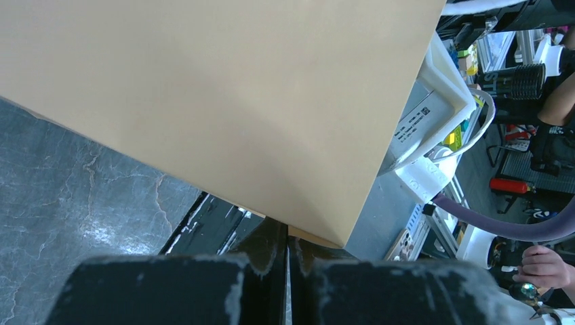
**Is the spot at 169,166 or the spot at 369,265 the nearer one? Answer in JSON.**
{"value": "spot at 369,265"}

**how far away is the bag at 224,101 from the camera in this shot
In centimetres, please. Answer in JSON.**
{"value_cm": 9.8}

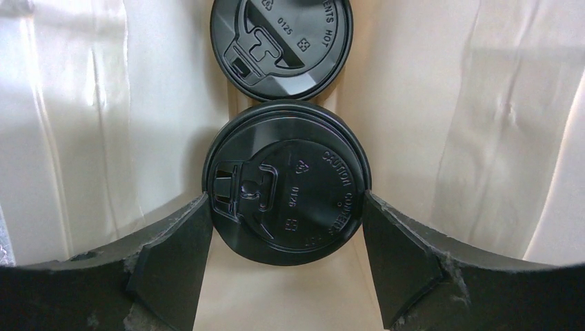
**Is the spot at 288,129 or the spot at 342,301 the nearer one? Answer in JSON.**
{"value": "spot at 288,129"}

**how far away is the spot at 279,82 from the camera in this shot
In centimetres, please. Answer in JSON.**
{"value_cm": 13.9}

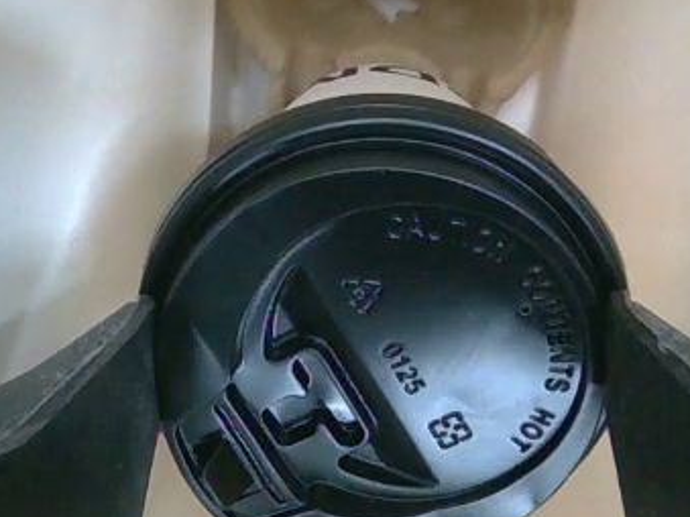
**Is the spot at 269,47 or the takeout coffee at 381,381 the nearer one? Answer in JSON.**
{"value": "takeout coffee at 381,381"}

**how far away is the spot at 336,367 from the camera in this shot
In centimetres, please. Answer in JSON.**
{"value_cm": 14.9}

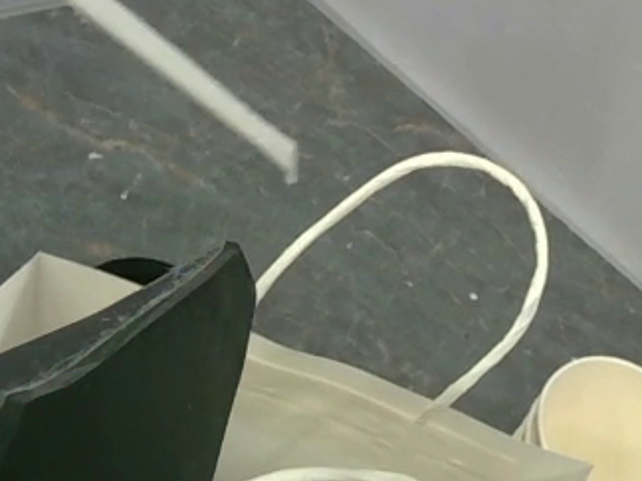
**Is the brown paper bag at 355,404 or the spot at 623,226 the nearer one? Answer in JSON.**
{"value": "brown paper bag at 355,404"}

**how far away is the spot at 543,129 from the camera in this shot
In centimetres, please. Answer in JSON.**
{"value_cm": 81.1}

